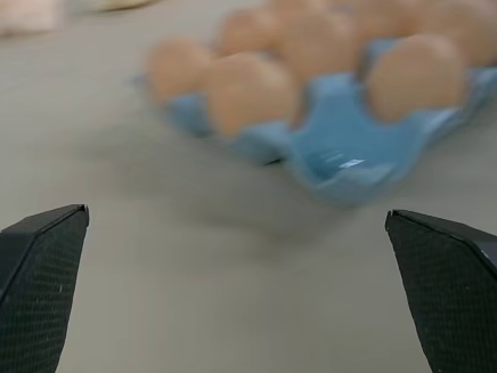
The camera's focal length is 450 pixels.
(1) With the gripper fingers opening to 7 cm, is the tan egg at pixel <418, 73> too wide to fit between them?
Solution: No
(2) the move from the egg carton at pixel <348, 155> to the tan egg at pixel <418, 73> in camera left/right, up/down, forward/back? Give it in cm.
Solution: 3.7 cm to the right / 3.8 cm up / 1.9 cm forward
